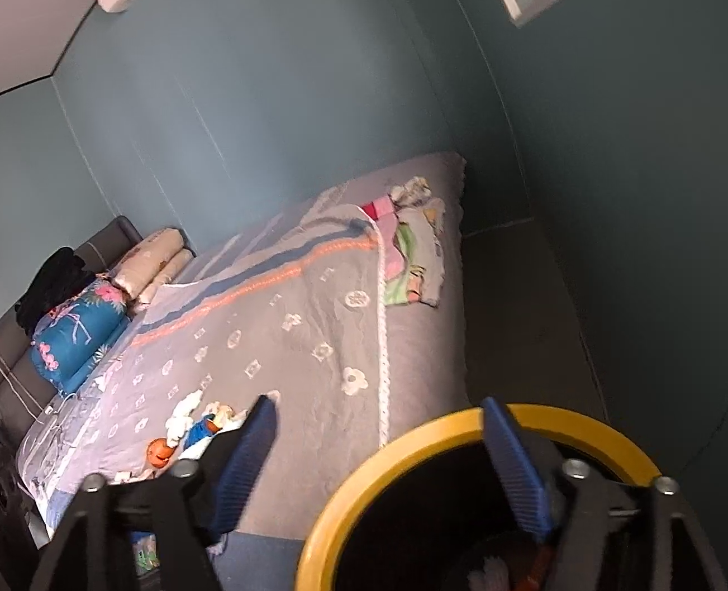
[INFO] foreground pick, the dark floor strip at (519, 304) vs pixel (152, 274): the dark floor strip at (519, 304)
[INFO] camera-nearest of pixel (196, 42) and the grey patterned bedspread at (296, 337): the grey patterned bedspread at (296, 337)
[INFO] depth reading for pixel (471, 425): 25.2 centimeters
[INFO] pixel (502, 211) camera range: 158.2 centimeters
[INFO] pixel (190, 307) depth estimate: 105.8 centimeters
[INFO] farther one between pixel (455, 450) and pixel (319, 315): pixel (319, 315)
